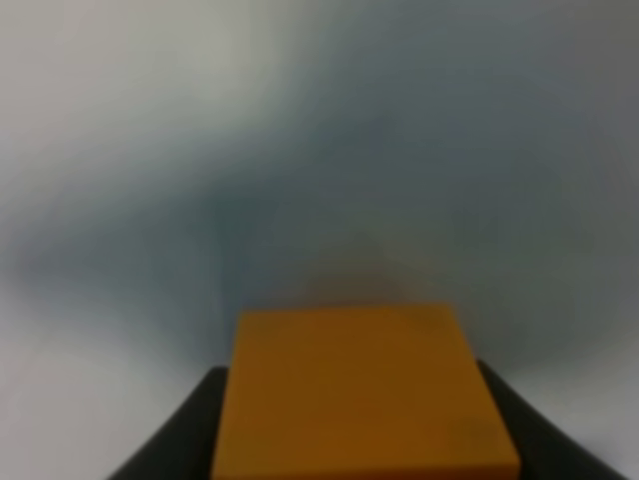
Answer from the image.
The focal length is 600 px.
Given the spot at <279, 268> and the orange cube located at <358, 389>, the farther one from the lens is the spot at <279, 268>.
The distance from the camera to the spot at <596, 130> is 10.3 centimetres.
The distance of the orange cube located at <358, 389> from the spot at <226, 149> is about 4.9 centimetres.
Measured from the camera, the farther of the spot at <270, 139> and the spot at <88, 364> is the spot at <88, 364>.
